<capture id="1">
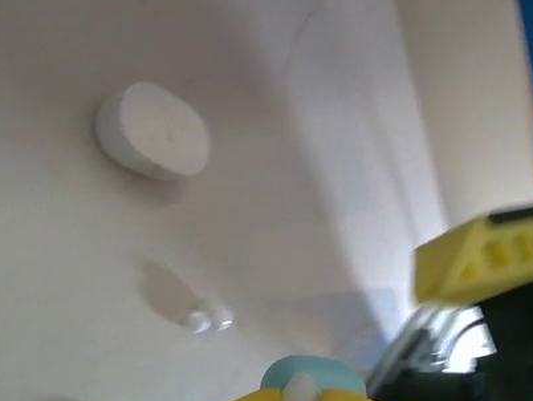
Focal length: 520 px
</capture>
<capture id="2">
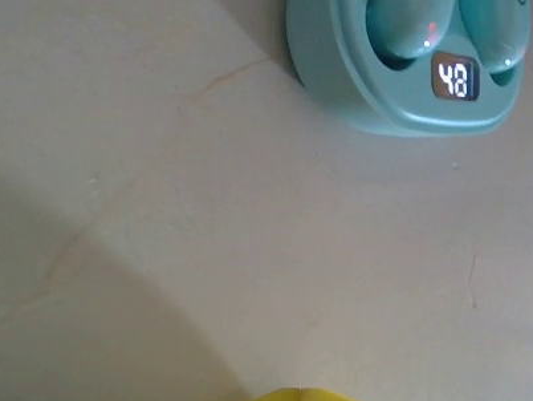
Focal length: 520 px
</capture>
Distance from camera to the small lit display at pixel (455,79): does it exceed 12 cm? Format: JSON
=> {"result": false}
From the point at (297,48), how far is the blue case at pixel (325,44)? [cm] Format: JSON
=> {"result_cm": 0.8}
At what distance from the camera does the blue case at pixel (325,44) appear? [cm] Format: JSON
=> {"result_cm": 8.3}
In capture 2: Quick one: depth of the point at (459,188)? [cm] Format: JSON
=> {"result_cm": 12.8}
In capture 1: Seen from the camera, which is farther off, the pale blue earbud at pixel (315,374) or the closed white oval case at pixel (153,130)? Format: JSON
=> {"result": "closed white oval case"}
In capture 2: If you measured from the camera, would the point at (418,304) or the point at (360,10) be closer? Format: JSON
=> {"result": "point at (360,10)"}
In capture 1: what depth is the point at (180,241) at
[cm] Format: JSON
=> {"result_cm": 29.2}
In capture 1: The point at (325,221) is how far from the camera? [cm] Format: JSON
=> {"result_cm": 42.4}
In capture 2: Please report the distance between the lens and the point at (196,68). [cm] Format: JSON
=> {"result_cm": 8.4}
